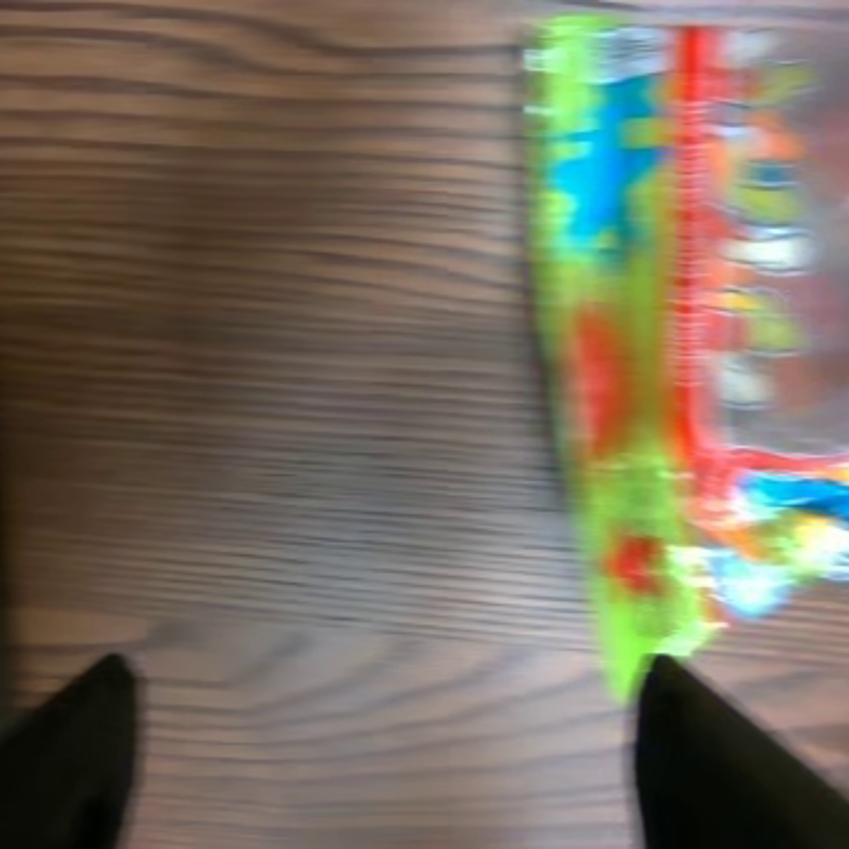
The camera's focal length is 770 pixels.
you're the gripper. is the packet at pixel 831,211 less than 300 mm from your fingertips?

yes

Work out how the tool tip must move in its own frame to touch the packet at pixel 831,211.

right: 88 mm, up: 45 mm, forward: 78 mm

